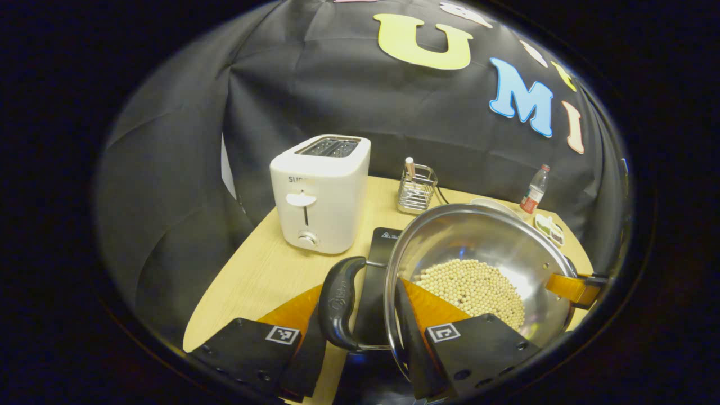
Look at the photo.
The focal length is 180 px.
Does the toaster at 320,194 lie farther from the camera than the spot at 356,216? no
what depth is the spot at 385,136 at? Along the camera's viewing axis, the spot at 385,136 is 0.505 metres out.
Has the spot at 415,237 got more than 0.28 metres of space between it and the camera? no
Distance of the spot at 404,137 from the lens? Looking through the camera, the spot at 404,137 is about 0.501 metres away.
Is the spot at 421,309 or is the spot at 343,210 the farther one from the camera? In this photo, of the spot at 421,309 and the spot at 343,210, the more distant one is the spot at 343,210.
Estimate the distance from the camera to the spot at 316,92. Seen from the camera, the spot at 316,92 lies at a depth of 0.431 metres.
